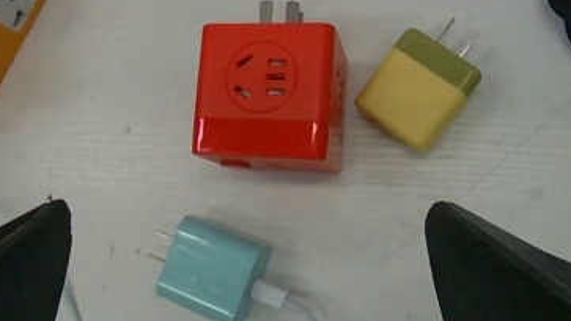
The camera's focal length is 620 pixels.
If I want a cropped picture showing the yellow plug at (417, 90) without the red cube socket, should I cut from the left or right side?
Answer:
Left
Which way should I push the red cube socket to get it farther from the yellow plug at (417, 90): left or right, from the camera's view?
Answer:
Left
